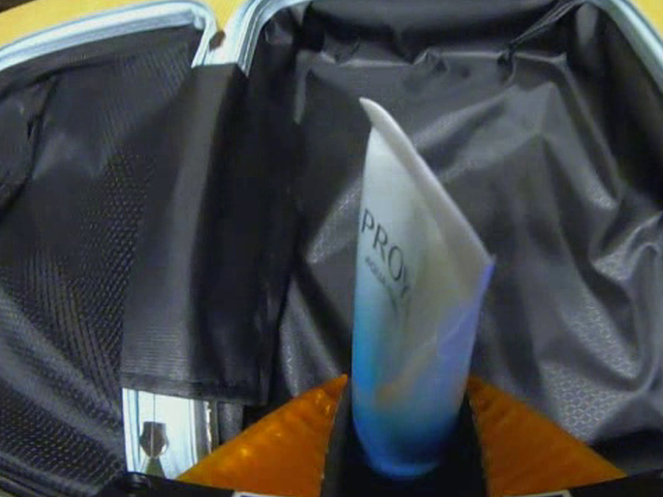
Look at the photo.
The point at (231,87) — depth? Reply in plain English. Answer: The camera is separated from the point at (231,87) by 6.6 inches.
Estimate how far from the lens the point at (55,334) is. Reply in plain English. Answer: The distance between the lens and the point at (55,334) is 6.5 inches.
Check: the point at (518,200) nearer than 4 inches to camera? Answer: no
How far back from the lens is the point at (646,91)? Reply in plain English. Answer: Looking through the camera, the point at (646,91) is about 6.3 inches away.
What's the distance to the point at (152,50) from the camera position? Reply in plain English. Answer: Seen from the camera, the point at (152,50) lies at a depth of 8.4 inches.
How far is the point at (231,87) located from the point at (55,334)? Reply in plain English. Answer: The point at (55,334) lies at a distance from the point at (231,87) of about 5.7 inches.
the camera and the point at (468,10) more than 3 inches apart? Answer: yes
